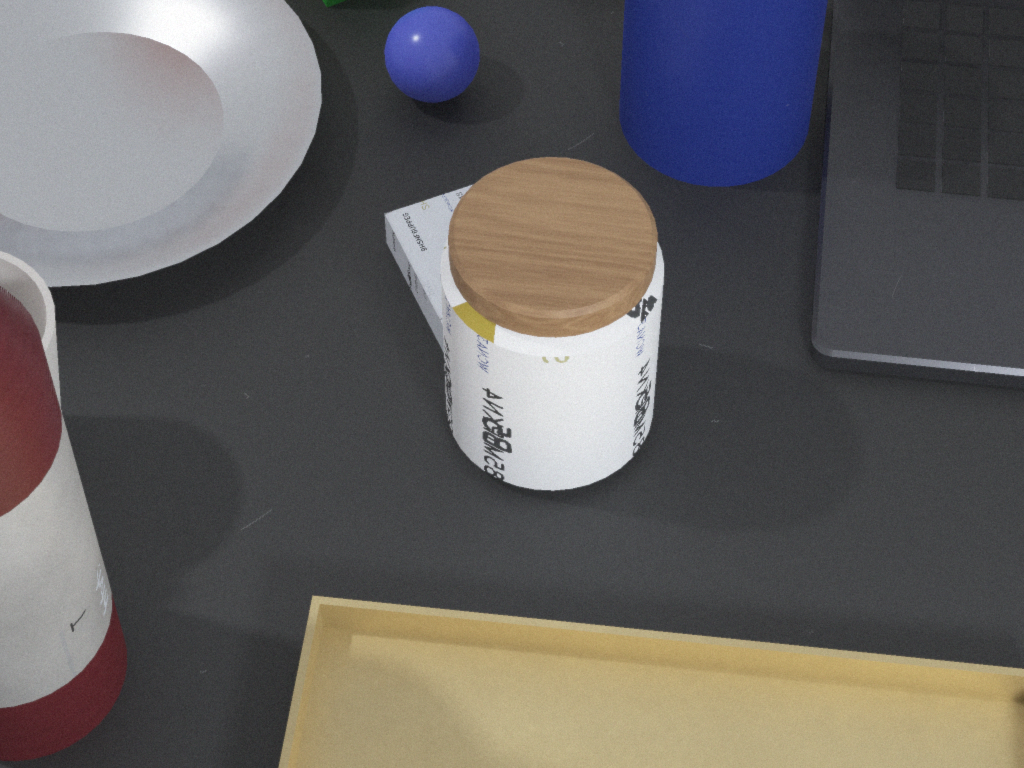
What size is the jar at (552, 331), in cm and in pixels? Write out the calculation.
True span ≈ 12.9 cm
Edges: (552, 157), (552, 489)
Apparent span = 489 - 157 = 332 px
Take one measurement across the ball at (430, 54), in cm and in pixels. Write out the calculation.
True span ≈ 4.0 cm
Edges: (385, 54), (479, 54)
Apparent span = 479 - 385 = 94 px
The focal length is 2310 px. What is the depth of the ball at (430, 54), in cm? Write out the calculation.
Distance = focal length * true span / apparent span = 2310 * 4.0 / 94 = 98.3 cm
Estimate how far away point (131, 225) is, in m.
0.968
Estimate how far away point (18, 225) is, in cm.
96.8
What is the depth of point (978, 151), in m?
0.980
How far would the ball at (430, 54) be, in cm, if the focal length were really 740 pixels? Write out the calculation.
Distance = focal length * true span / apparent span = 740 * 4.0 / 94 = 31.5 cm
